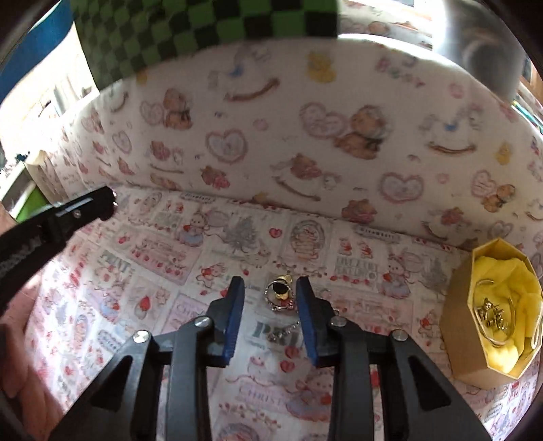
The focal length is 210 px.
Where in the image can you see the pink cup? No pink cup in view, so I can't say.
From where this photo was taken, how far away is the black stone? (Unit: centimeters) In this image, the depth of the black stone is roughly 14 centimeters.
